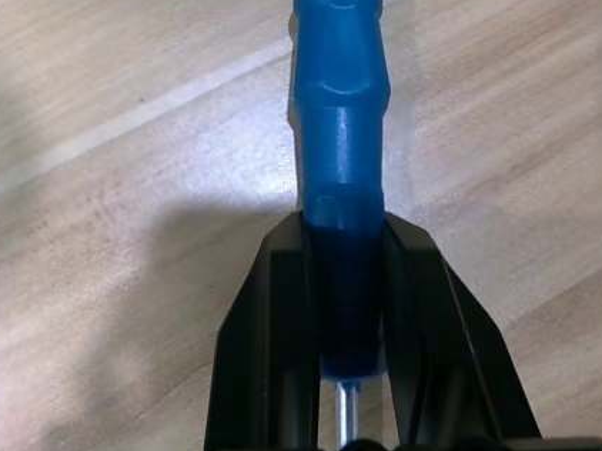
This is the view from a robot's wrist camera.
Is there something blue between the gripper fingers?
Yes, a blue handle is between the fingers.
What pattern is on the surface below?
It has a streaky wood-grain pattern running diagonally.
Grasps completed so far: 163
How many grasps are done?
163 grasps
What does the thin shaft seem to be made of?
Shiny metal
Where along the depth axis is the blue screwdriver at (341, 103), counting from the camera?
approximately 127 millimetres
